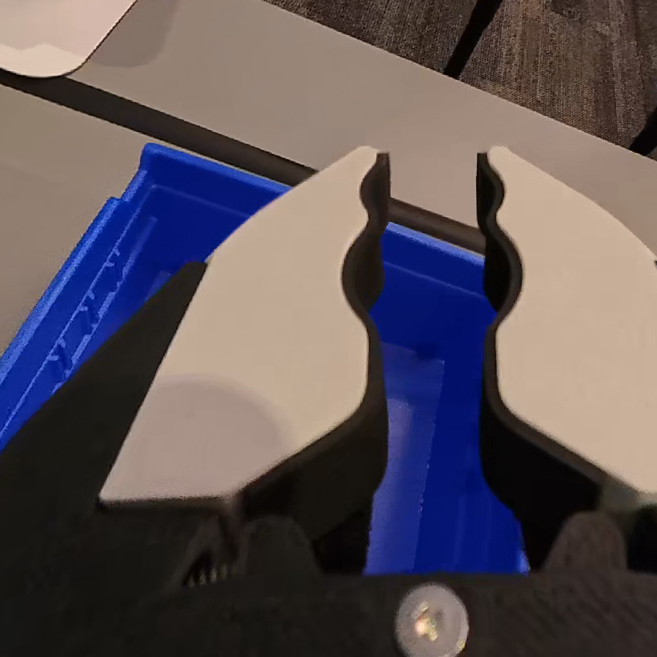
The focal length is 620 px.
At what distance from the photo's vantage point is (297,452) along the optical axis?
0.243ft

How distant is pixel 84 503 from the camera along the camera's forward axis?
2.91 inches

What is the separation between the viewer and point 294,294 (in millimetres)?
93

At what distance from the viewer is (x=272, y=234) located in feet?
0.343

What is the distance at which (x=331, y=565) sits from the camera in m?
0.353

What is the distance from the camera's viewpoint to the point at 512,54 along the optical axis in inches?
65.48

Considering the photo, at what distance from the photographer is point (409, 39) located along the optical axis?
5.209 ft

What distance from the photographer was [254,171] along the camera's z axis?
43.7 cm

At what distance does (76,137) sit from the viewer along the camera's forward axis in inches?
16.43
